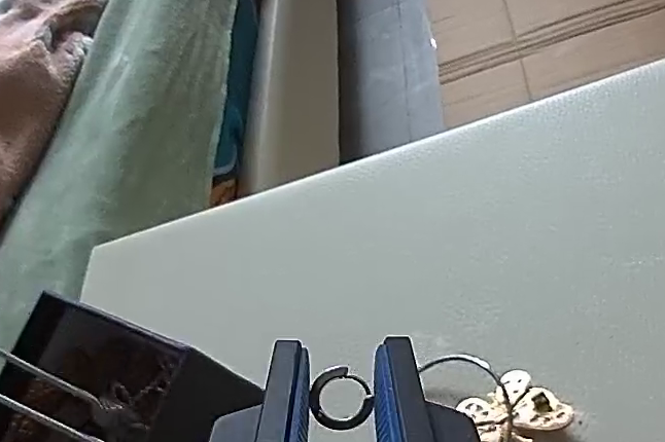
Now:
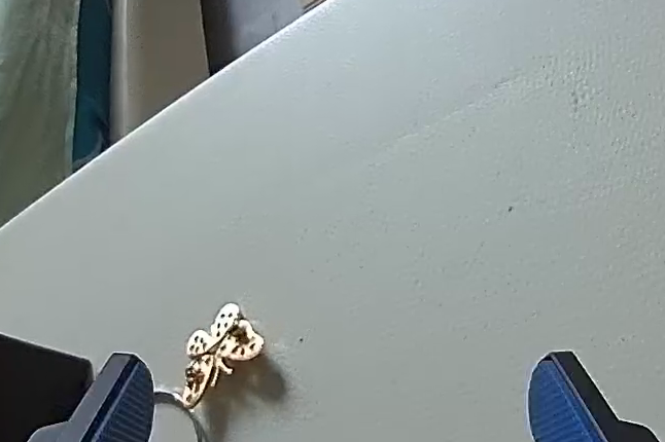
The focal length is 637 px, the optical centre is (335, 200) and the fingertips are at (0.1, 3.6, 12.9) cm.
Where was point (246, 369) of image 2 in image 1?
[541, 439]
